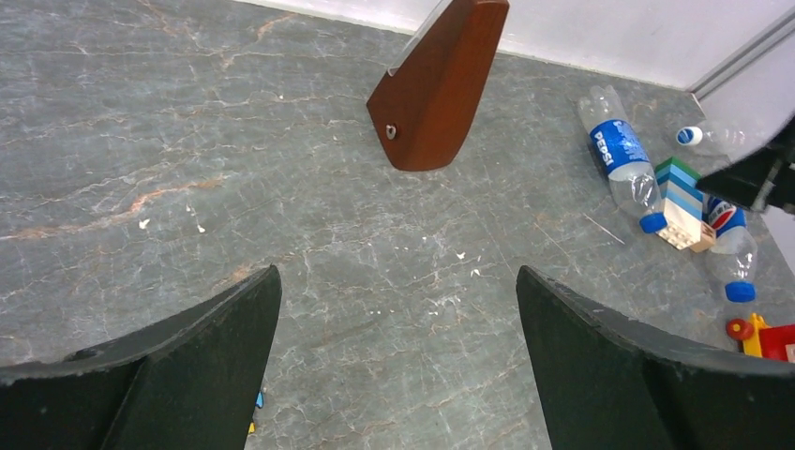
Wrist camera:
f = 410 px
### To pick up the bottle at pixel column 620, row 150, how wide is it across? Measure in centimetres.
5.7 cm

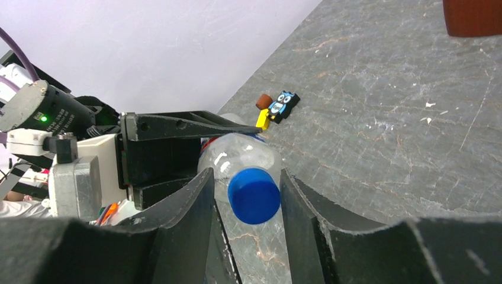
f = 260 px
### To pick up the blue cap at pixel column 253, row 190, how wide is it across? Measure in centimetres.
2.8 cm

